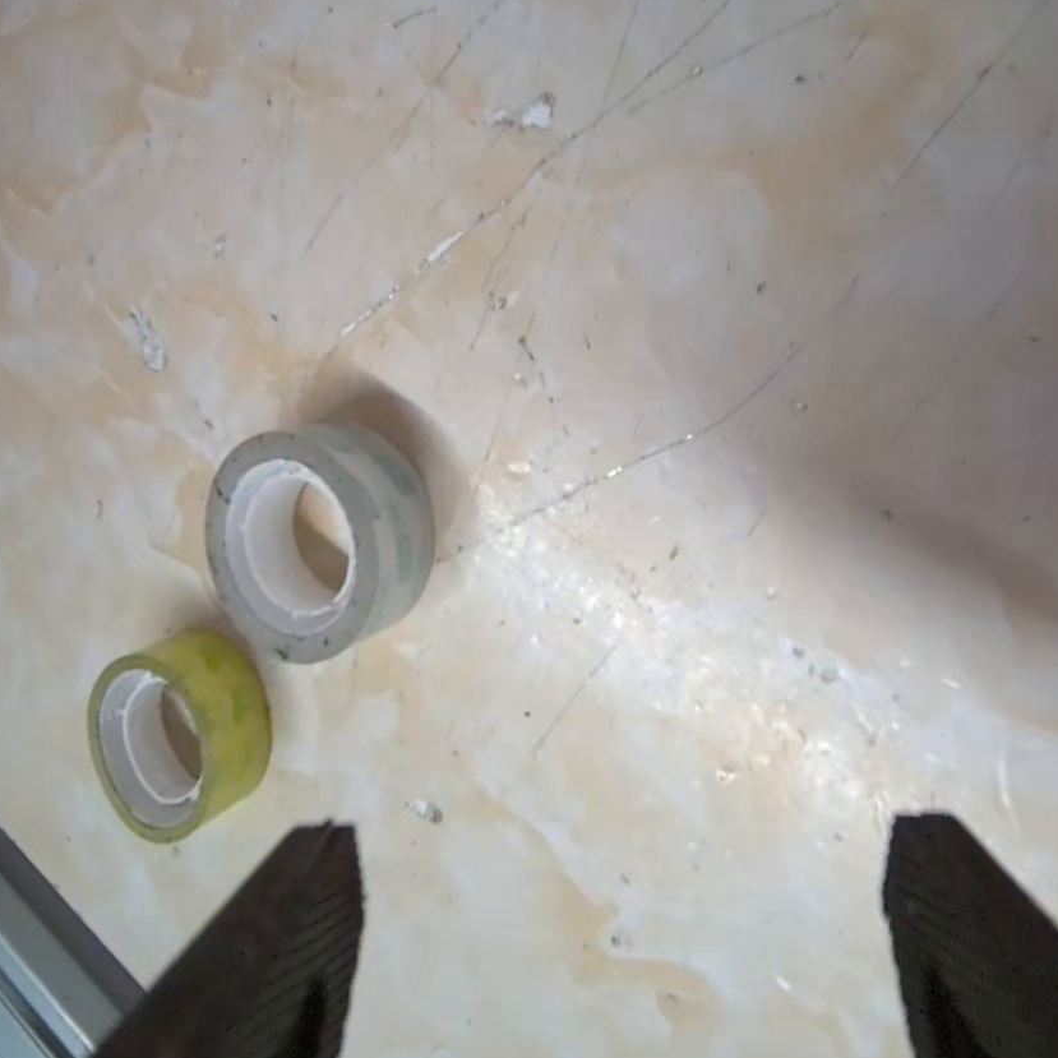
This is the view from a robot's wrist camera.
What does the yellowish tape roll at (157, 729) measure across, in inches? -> approximately 1.8 inches
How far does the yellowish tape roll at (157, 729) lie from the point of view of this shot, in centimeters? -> approximately 21.8 centimeters
